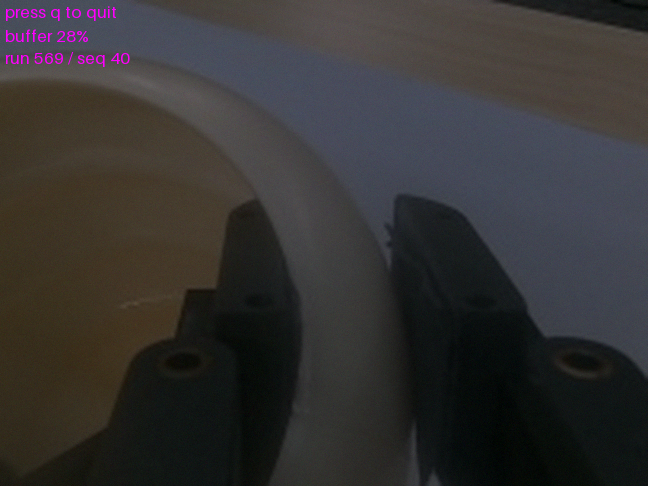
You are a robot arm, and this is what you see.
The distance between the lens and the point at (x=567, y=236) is 28.8 cm.
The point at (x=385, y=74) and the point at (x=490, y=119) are 6.2 cm apart.
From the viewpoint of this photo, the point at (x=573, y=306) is 26.9 cm away.
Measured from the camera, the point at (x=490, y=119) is 33.1 cm away.
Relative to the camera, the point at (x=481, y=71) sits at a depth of 38.5 cm.
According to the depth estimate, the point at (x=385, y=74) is 36.1 cm from the camera.
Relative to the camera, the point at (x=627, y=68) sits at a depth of 37.1 cm.
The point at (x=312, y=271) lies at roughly 8.8 cm from the camera.
